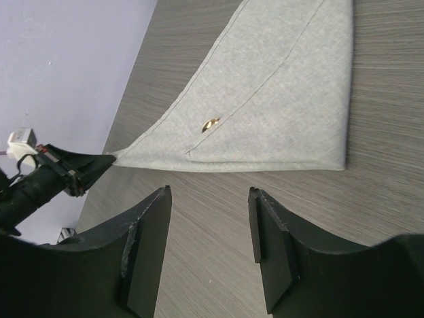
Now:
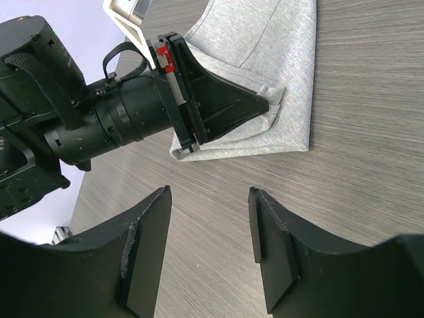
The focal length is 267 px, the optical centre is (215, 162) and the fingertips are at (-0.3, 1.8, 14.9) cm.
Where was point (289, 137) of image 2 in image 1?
[324, 156]
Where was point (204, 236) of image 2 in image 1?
[218, 251]
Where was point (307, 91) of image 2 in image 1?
[342, 109]
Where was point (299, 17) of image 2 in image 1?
[335, 33]
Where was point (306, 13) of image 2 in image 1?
[342, 30]
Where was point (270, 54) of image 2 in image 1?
[302, 68]
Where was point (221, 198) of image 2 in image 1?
[238, 215]
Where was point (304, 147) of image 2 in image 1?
[341, 166]
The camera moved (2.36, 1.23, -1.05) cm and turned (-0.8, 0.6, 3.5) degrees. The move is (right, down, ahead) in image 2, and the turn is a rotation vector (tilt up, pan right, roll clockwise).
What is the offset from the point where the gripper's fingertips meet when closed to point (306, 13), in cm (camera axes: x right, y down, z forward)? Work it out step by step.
Same point in image 1: (342, 30)
Lens distortion: small
With the camera's turn undone = (342, 30) rotated by (0.8, -0.6, -3.5) degrees = (331, 19)
Parallax in x = 331 - 306 = 25 px
Pixels from centre = 331 - 215 = 116 px
Depth = (focal length * move right - pixels from centre * move ahead) / parallax = (267 * 2.36 - 116 * (-1.05)) / 25 = (630.12 - (-121.8)) / 25 = 751.92 / 25 = 30.1 cm
Right of the camera ~ 10.5 cm
Down from the camera ~ -17.0 cm
Offset = (right, down, depth) - fingertips = (10.5, -17.0, 30.1) - (-0.3, 1.8, 14.9) = (10.8, -18.8, 15.2) cm
Between the fingers? no
